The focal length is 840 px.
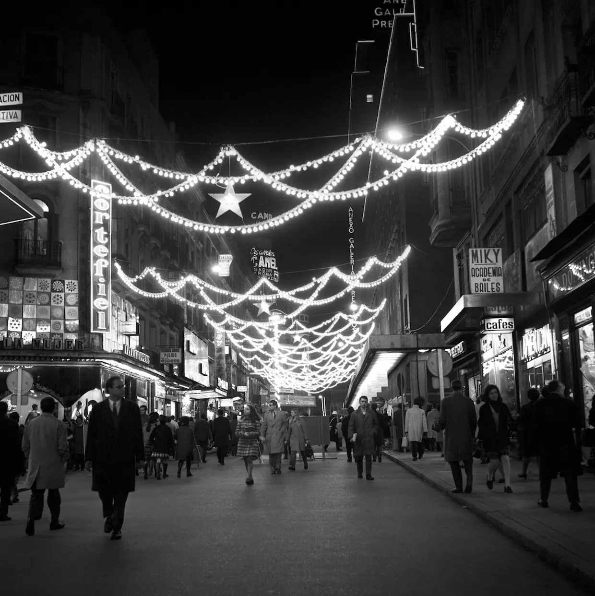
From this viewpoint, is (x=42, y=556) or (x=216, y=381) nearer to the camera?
(x=42, y=556)

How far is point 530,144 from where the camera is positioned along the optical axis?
1916 centimetres

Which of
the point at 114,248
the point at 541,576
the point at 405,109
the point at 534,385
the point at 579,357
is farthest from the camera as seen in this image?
the point at 405,109

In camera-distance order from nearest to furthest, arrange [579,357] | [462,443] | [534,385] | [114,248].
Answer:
[462,443]
[579,357]
[534,385]
[114,248]

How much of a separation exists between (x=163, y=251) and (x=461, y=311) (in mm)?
27974

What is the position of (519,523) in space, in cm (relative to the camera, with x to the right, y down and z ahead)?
(238, 242, 898)

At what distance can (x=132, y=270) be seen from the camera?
40125 mm

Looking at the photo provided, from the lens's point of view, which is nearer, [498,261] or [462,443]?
[462,443]

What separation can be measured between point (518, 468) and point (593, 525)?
32.9 ft

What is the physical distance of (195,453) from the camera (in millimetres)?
24906

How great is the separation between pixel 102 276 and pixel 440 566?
91.8ft

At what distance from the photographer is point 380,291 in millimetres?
66125

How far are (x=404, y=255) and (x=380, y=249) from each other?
2956 cm

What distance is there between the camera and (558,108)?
16219 millimetres

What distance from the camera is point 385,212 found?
2340 inches

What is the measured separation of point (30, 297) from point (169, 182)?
19065mm

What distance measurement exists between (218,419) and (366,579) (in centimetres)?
2189

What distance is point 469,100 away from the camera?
1029 inches

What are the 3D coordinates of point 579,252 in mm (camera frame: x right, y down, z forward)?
(5109, -820, 15172)

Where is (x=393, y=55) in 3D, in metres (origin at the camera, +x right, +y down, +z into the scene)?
(5.87, -14.87, 51.41)

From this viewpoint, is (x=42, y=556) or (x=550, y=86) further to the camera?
(x=550, y=86)

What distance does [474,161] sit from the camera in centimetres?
2689

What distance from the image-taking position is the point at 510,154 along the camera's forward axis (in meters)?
21.9
